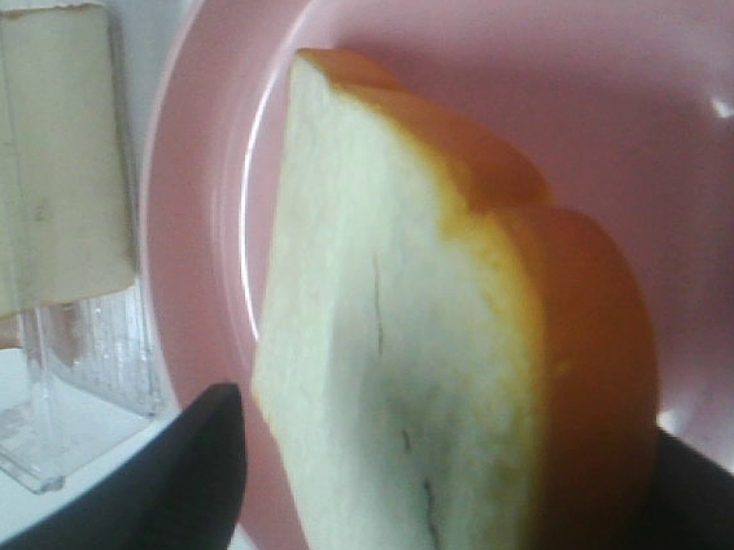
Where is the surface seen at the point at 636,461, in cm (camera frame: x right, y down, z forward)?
(3.0, 2.1, 7.3)

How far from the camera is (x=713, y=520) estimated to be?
0.232 feet

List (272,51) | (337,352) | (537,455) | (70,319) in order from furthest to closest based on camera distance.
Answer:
(70,319) > (272,51) > (337,352) > (537,455)

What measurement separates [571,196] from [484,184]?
6.3cm

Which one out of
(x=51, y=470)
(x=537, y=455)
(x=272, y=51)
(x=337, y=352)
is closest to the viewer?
(x=537, y=455)

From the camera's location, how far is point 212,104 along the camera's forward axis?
0.19 meters

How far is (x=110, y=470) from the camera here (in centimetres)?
31.8

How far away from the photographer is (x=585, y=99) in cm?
13.5

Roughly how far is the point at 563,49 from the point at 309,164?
0.193 ft

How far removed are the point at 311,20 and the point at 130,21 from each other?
98mm

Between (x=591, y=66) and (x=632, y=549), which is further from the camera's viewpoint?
(x=591, y=66)

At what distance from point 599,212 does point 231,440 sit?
88mm

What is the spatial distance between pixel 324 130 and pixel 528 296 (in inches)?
2.81

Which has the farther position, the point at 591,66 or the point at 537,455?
the point at 591,66

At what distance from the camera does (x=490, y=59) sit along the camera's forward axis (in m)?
0.15

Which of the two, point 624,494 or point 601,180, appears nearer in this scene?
point 624,494

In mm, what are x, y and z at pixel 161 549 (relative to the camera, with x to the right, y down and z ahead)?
(-25, 34, 83)

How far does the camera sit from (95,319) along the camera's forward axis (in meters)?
0.29

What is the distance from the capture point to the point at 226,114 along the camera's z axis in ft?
0.62

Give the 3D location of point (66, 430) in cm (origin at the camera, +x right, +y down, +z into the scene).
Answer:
(-12.5, 6.4, 27.9)

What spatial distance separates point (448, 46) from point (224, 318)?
114mm

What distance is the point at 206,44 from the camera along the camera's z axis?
174 mm

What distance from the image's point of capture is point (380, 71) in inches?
5.70
